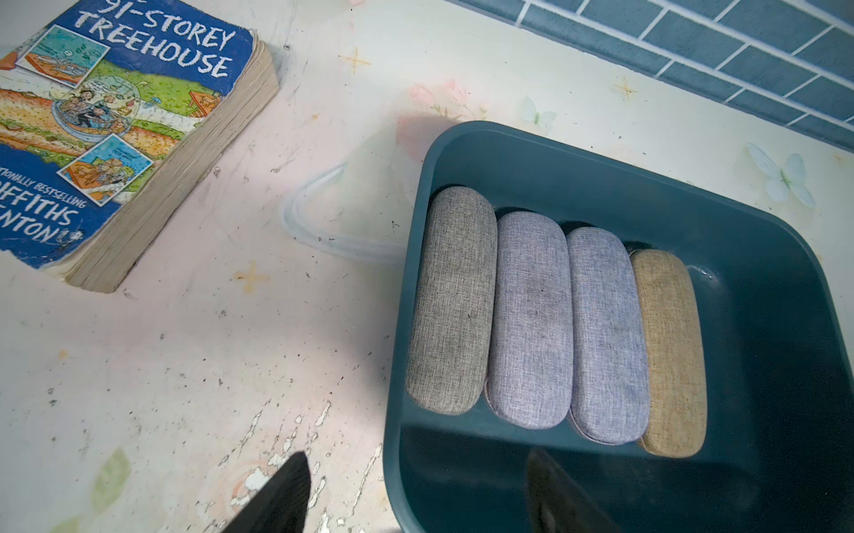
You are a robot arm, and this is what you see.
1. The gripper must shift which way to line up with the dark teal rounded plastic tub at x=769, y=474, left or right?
right
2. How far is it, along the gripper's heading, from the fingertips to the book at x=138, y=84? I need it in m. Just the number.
0.177
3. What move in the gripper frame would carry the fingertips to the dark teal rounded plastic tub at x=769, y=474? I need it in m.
right: 0.289, down: 0.154, forward: 0.089
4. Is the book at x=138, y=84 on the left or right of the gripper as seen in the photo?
left
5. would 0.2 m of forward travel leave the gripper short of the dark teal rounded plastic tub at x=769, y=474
no
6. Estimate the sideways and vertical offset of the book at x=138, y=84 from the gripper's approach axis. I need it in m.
left: 0.191, up: 0.109
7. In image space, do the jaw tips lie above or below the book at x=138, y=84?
below
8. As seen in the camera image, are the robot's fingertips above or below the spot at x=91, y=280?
below
